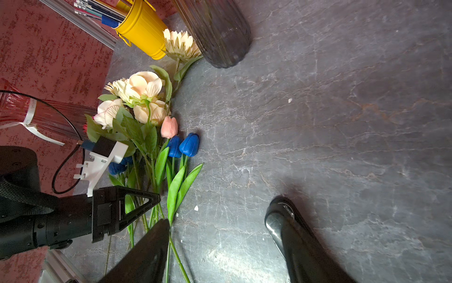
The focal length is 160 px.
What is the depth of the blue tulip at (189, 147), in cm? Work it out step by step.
Physical span ≈ 4.1 cm
Edge pixels: (184, 154), (198, 136)
Apparent span = √((198 − 184)² + (154 − 136)²) = 23 px
Distance from the camera = focal length × physical span / apparent span = 160 × 4.1 / 23 = 28.5 cm
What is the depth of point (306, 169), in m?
0.225
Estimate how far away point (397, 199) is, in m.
0.177
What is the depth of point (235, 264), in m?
0.243
